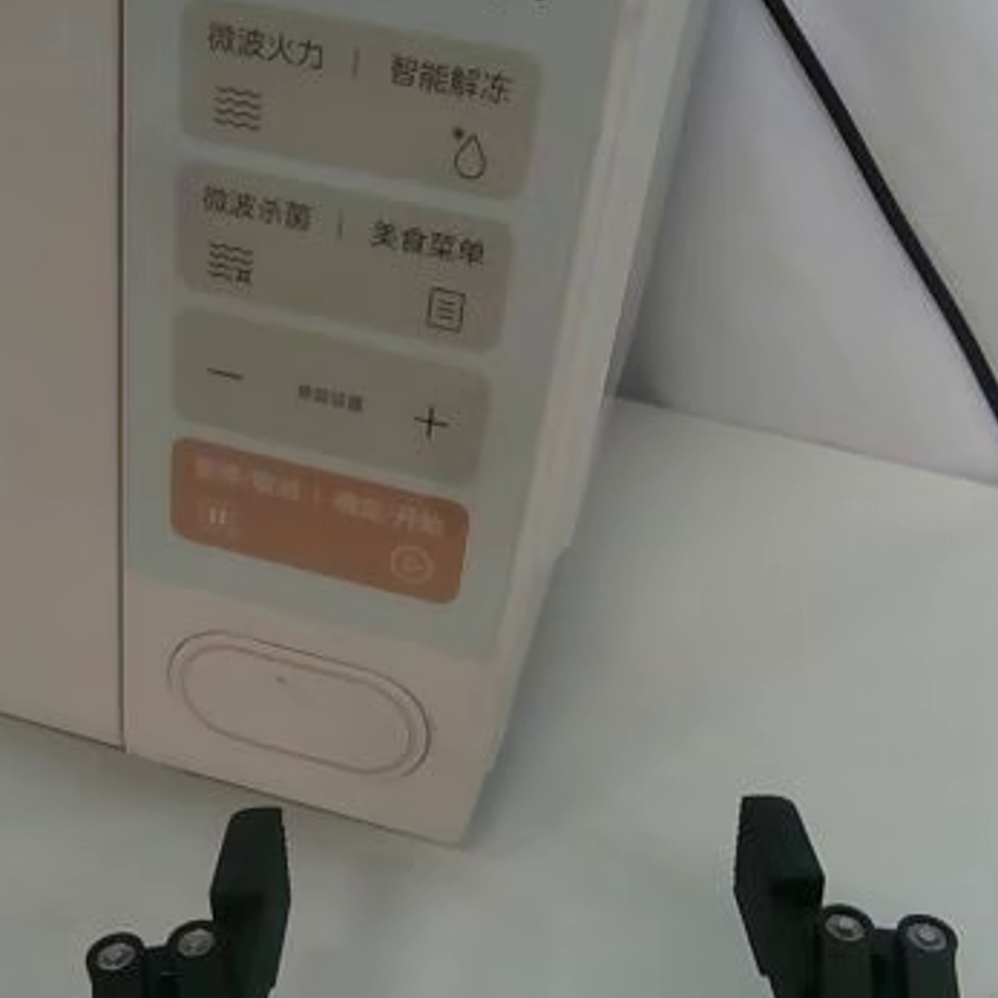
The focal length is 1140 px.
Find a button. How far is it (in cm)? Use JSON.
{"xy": [283, 700], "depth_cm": 24.1}
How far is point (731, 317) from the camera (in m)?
0.492
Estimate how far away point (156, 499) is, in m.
0.225
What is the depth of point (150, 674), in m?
0.247
